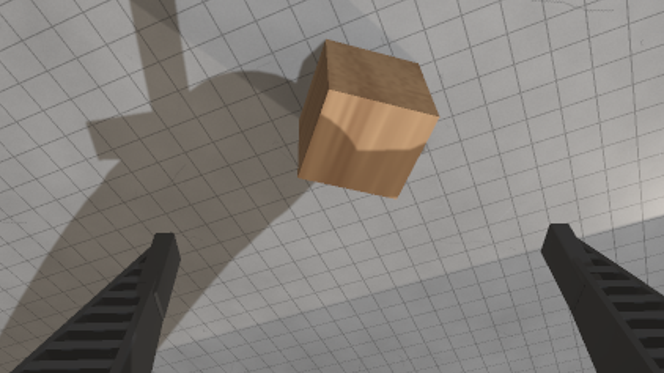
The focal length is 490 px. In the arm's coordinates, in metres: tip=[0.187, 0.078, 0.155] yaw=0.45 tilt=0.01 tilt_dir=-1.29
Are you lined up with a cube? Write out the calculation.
Cube: pixel (364, 120)
Where the gripper would land: (345, 110)
Error right in the image ≈ 0.007 m
Error up in the image ≈ -0.003 m
Image right, in the arm's axes = (cos(yaw), sin(yaw)) = (cos(0.45), sin(0.45)) = (0.900, 0.435)
Image up, in the arm's axes = (-sin(yaw), cos(yaw)) = (-0.435, 0.900)
Move = error right × image right + error up × image up = 0.007 × (0.900, 0.435) + (-0.003) × (-0.435, 0.900) = (0.008, 0.000) m
New position = tip + move = (0.187, 0.078) + (0.008, 0.000) = (0.195, 0.078) m
Distance to move = √(0.008² + 0.000²) = 0.008 m
Lined up (within 0.02 m)? 0.008 < 0.02, so yes
